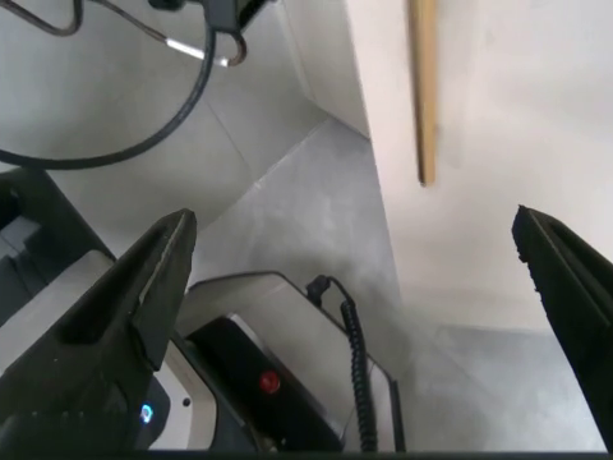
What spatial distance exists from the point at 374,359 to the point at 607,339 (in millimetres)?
763

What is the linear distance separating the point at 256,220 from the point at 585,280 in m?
0.949

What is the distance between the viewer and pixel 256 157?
3.385 ft

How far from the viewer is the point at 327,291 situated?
0.795m

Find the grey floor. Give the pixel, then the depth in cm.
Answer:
[302, 219], 98.0 cm

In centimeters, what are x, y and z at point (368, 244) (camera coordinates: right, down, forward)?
(13.5, 3.2, 90.5)

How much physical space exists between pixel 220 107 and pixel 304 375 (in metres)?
0.554

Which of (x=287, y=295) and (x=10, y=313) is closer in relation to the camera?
(x=10, y=313)

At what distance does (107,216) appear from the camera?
863 mm

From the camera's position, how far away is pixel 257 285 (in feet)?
2.444

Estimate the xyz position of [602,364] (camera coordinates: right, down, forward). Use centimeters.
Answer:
(6.3, 2.9, 8.5)

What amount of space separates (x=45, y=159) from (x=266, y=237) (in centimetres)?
46.8

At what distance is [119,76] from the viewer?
0.706 m

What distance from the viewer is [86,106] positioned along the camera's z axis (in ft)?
2.316

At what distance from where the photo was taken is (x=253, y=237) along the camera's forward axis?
1008mm

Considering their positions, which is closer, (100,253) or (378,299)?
(100,253)

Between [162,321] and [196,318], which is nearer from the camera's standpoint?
[162,321]

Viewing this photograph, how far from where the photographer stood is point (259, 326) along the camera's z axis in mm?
717
